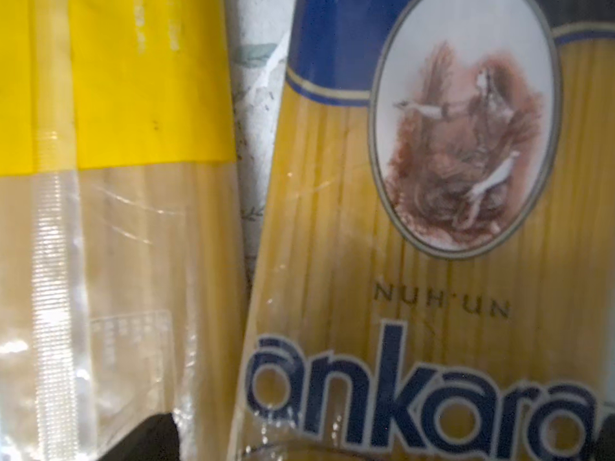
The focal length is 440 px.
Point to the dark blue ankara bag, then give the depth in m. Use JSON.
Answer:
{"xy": [431, 216], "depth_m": 0.087}

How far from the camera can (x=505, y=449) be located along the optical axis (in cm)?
8.5

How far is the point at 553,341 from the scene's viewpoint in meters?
0.083

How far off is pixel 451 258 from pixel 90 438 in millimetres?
92

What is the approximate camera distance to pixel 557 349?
83mm

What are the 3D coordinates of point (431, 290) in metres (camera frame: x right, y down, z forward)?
(0.026, 0.011, 0.087)

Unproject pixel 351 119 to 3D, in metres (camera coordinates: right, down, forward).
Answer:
(0.009, -0.021, 0.088)

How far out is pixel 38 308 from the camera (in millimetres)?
116

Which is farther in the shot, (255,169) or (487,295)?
(255,169)

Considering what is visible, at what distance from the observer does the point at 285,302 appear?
0.302ft

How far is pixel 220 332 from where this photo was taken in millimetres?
119

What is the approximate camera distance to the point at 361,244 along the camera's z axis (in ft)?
0.292

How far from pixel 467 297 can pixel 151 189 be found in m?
0.078

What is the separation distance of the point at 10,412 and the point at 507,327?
113 mm

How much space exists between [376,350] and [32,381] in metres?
0.081

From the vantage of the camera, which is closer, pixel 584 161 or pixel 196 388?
pixel 584 161

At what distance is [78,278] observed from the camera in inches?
4.52
